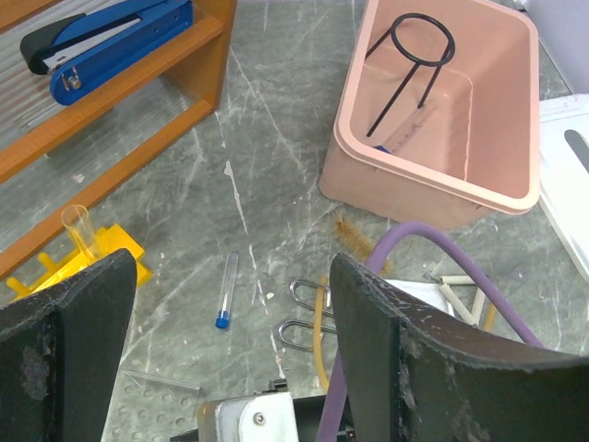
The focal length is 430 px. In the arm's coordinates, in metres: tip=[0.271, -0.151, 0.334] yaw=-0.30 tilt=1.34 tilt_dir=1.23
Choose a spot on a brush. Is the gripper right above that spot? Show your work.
Brush: pixel (350, 237)
Where the gripper would land: (185, 360)
Error right in the image ≈ 0.190 m
Error up in the image ≈ 0.147 m
Image right, in the arm's axes = (cos(yaw), sin(yaw)) = (cos(-0.30), sin(-0.30)) = (0.955, -0.296)
Image up, in the arm's axes = (-sin(yaw), cos(yaw)) = (0.296, 0.955)
Move = error right × image right + error up × image up = 0.190 × (0.955, -0.296) + 0.147 × (0.296, 0.955) = (0.225, 0.084) m
New position = tip + move = (0.271, -0.151) + (0.225, 0.084) = (0.496, -0.067) m
Length of the move = √(0.225² + 0.084²) = 0.240 m
Lined up (within 0.02 m)? 0.240 ≥ 0.02, so no
